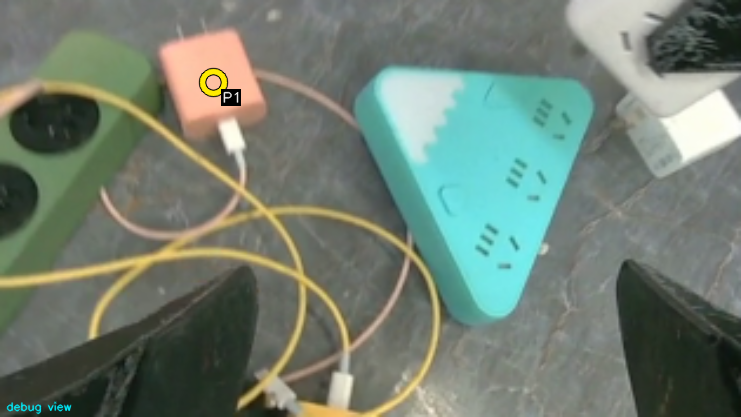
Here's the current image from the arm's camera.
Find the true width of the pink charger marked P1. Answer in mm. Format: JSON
{"result_mm": 41}
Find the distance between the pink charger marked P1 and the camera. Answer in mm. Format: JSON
{"result_mm": 322}
